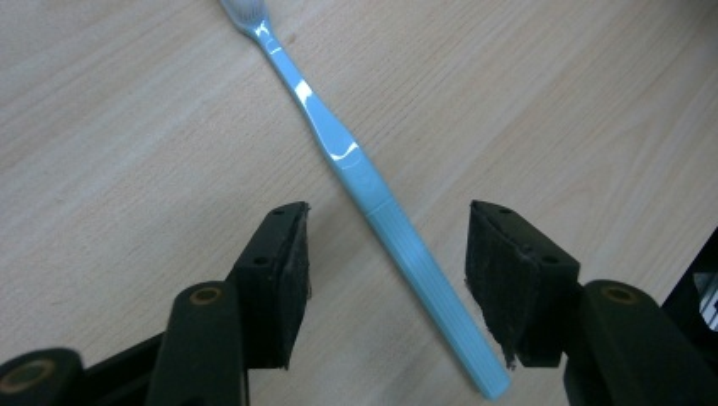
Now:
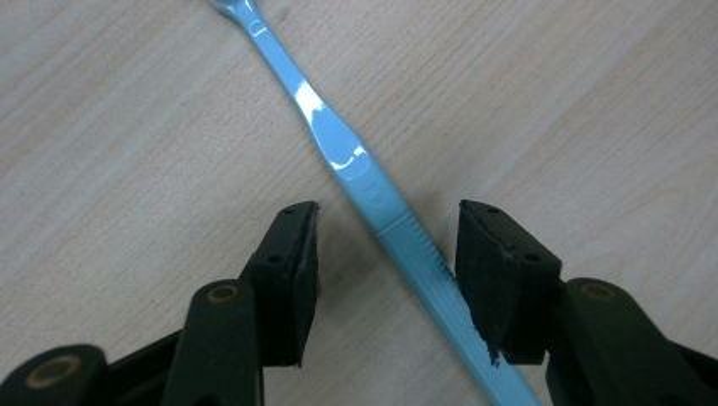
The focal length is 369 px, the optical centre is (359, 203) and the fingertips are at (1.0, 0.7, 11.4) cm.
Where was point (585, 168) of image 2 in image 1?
[521, 170]
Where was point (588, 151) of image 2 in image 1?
[523, 157]
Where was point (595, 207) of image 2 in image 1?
[529, 201]
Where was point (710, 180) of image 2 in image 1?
[606, 183]
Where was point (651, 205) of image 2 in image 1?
[568, 201]
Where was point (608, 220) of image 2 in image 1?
[539, 212]
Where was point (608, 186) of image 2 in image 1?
[538, 185]
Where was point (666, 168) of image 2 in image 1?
[577, 172]
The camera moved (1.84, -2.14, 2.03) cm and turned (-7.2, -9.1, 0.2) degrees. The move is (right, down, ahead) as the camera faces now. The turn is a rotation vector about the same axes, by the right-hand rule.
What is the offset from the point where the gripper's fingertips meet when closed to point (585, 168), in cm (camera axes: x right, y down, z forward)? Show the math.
In image 1: (521, 170)
Lens distortion: small
With the camera's turn undone = (521, 170) rotated by (7.2, 9.1, -0.2) degrees = (601, 116)
Shift in y = 116 − 168 = -52 px
Pixels from centre = 116 − 203 = -87 px
Depth = (focal length × move down − pixels from centre × move ahead) ÷ shift = (369 × (-2.14) − (-87) × 2.03) ÷ (-52) = (-789.66 − (-176.61)) ÷ (-52) = -613.05 ÷ (-52) = 11.8 cm
Right of the camera = (x − centre x) × depth ÷ focal length = (585 − 359) × 11.8 ÷ 369 = 7.2 cm
Down from the camera = (y − centre y) × depth ÷ focal length = (168 − 203) × 11.8 ÷ 369 = -1.1 cm
From the fingertips = (right, down, depth) − fingertips = (7.2, -1.1, 11.8) − (1.0, 0.7, 11.4) = (6.2, -1.8, 0.4) cm
Between the fingers? no
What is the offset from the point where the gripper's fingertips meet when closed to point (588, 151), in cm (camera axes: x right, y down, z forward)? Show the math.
In image 1: (523, 157)
Lens distortion: small
With the camera's turn undone = (523, 157) rotated by (7.2, 9.1, -0.2) degrees = (605, 101)
Shift in y = 101 − 151 = -50 px
Pixels from centre = 101 − 203 = -102 px
Depth = (focal length × move down − pixels from centre × move ahead) ÷ shift = (369 × (-2.14) − (-102) × 2.03) ÷ (-50) = (-789.66 − (-207.06)) ÷ (-50) = -582.6 ÷ (-50) = 11.7 cm
Right of the camera = (x − centre x) × depth ÷ focal length = (588 − 359) × 11.7 ÷ 369 = 7.3 cm
Down from the camera = (y − centre y) × depth ÷ focal length = (151 − 203) × 11.7 ÷ 369 = -1.6 cm
From the fingertips = (right, down, depth) − fingertips = (7.3, -1.6, 11.7) − (1.0, 0.7, 11.4) = (6.3, -2.3, 0.3) cm
Between the fingers? no
